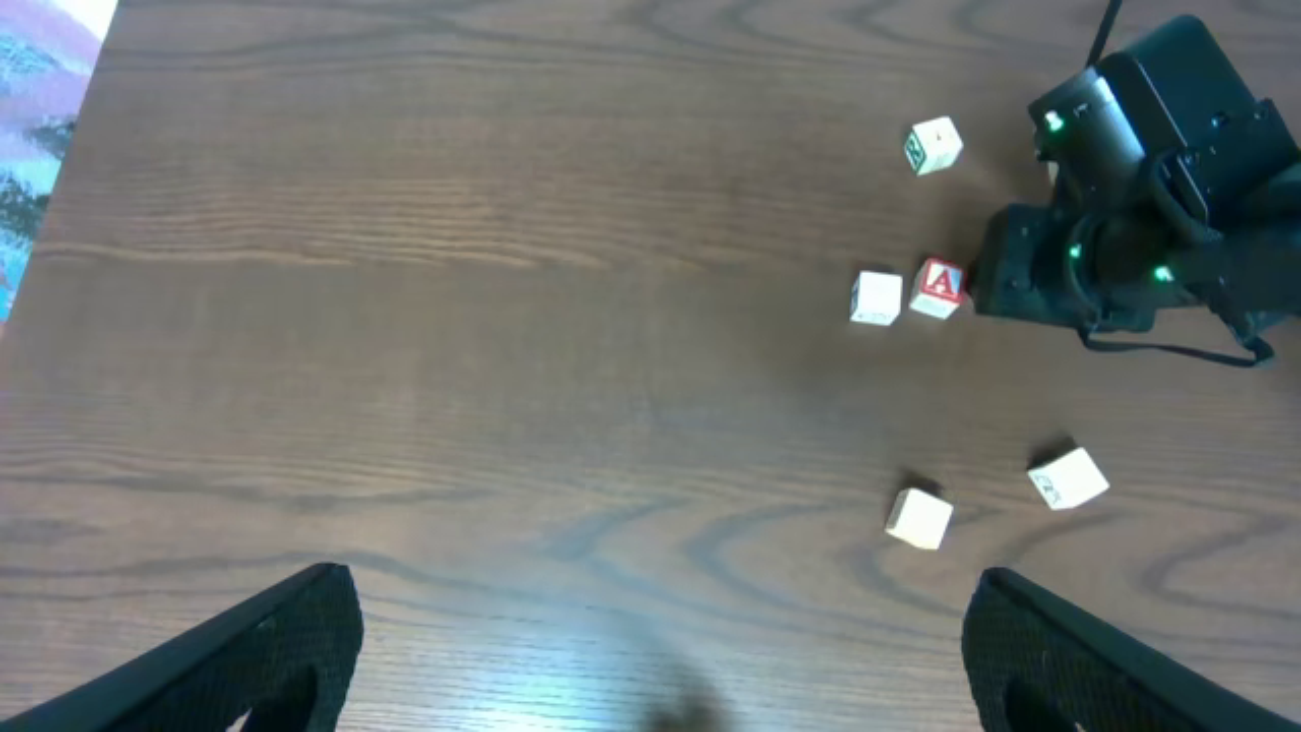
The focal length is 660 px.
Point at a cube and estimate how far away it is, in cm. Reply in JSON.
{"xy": [1068, 478], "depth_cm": 43.6}
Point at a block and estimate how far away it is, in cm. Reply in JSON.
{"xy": [923, 511], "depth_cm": 43.5}
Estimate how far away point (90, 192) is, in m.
0.585
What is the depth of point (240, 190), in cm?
57.5
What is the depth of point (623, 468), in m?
0.485
